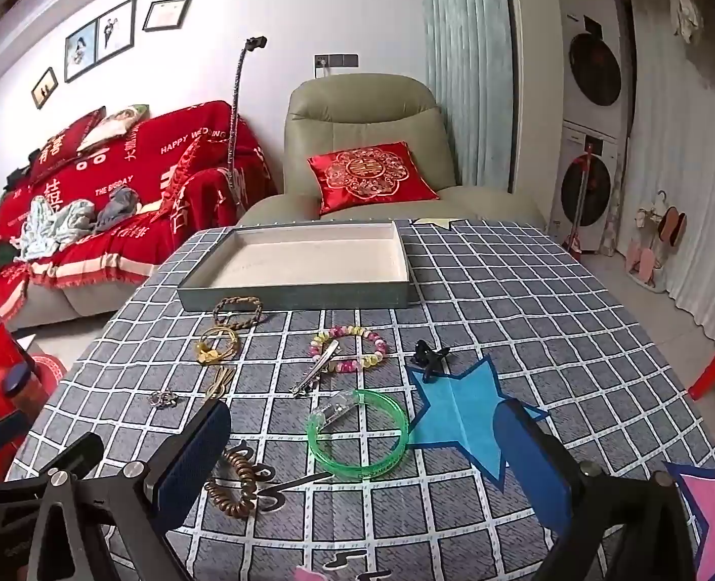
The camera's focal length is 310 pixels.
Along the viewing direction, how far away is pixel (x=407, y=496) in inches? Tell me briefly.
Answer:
Roughly 6.8 inches from the viewpoint.
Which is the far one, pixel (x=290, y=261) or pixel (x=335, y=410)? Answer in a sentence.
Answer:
Pixel (x=290, y=261), it's more distant.
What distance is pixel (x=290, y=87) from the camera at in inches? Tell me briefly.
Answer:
Estimated at 61.1 inches.
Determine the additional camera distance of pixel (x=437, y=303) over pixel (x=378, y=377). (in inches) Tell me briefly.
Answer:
3.8 inches farther.
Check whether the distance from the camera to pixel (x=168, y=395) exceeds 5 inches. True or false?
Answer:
True
